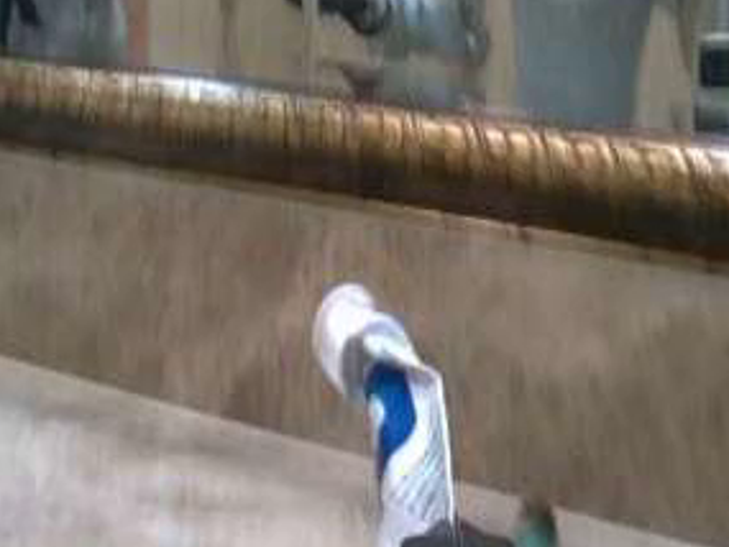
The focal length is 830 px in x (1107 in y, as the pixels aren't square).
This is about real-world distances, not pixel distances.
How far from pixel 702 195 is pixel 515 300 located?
11.6 centimetres

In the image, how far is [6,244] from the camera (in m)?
0.645

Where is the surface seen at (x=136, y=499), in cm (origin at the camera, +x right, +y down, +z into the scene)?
(-13.3, 10.0, 49.5)

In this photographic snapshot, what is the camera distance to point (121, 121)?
1.904 feet

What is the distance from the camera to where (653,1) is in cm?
123.2

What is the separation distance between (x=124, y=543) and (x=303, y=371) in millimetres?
147

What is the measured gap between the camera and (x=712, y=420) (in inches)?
17.99

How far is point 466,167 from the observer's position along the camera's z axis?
19.26 inches

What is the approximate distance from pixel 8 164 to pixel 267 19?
2.128 meters

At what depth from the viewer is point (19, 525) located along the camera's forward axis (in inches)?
18.27

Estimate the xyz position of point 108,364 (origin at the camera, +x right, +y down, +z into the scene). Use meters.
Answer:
(-0.186, 0.050, 0.621)

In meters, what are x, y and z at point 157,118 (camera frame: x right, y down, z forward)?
(-0.138, -0.077, 0.568)

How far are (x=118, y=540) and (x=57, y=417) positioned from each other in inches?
5.90

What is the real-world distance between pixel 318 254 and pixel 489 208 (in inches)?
4.60

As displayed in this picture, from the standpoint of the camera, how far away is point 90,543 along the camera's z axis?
0.454 metres

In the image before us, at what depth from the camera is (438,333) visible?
1.695 ft

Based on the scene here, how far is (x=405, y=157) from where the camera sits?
503mm

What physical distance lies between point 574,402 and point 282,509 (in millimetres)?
178
